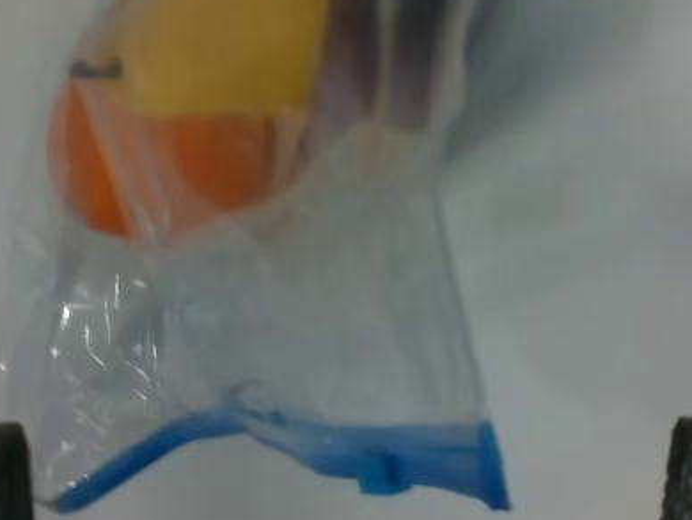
Input: I'd like the distance from the camera to the spot at pixel <637, 378>.
[A] 23.3 centimetres [B] 65.8 centimetres [C] 13.9 centimetres [D] 39.2 centimetres
Output: A
Input: Quick one: depth of the spot at pixel <524, 210>?
[A] 16.7 centimetres [B] 25.6 centimetres
Output: B
Input: Give me the depth of the spot at pixel <604, 304>.
[A] 23.9 centimetres [B] 97.6 centimetres [C] 11.8 centimetres [D] 48.3 centimetres
Output: A
Input: Give me the depth of the spot at pixel <22, 103>.
[A] 125.4 centimetres [B] 59.6 centimetres [C] 28.3 centimetres
Output: B
Input: Of the spot at pixel <442, 258> and the spot at pixel <54, 50>, which has the smaller depth?
[A] the spot at pixel <54, 50> [B] the spot at pixel <442, 258>
Output: B
Input: How far off is the spot at pixel <691, 15> from whoever took this picture?
[A] 38.7 centimetres [B] 70.7 centimetres [C] 21.2 centimetres [D] 11.6 centimetres
Output: C
Input: Find the distance between the spot at pixel <691, 15> and the spot at pixel <54, 50>.
[A] 40.1 centimetres [B] 21.4 centimetres
Output: A
